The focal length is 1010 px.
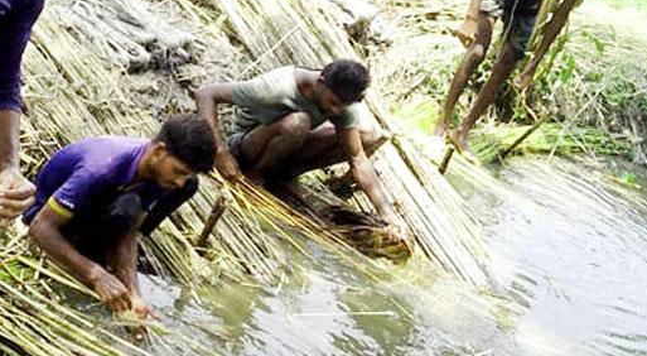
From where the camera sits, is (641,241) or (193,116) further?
(641,241)

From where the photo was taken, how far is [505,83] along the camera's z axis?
22.7 feet

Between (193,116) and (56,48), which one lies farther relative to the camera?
(56,48)

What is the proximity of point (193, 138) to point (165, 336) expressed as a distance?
63 cm

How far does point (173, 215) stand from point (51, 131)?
56cm

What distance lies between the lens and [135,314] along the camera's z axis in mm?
3151

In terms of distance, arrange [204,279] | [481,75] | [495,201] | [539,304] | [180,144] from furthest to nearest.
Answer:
[481,75] → [495,201] → [539,304] → [204,279] → [180,144]

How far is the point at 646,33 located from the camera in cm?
874

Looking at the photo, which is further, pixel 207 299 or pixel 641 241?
pixel 641 241

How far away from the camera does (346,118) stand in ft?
14.0

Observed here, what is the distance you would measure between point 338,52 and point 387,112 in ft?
1.38

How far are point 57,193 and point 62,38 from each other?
1118 mm

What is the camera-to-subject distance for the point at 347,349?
3.57 meters

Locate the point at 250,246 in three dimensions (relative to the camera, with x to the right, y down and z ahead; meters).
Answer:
(-0.29, 0.27, 3.97)

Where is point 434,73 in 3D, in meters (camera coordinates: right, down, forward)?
(0.72, -0.68, 6.72)

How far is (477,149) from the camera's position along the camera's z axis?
6.29m

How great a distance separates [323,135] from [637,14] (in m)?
5.98

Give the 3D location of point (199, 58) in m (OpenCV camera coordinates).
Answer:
(-0.61, -0.59, 4.97)

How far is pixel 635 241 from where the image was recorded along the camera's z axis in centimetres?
584

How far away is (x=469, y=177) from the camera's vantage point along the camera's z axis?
228 inches

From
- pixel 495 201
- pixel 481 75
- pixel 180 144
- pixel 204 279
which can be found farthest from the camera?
pixel 481 75

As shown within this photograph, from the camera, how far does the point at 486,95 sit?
6.15m

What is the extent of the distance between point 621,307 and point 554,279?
1.01 ft
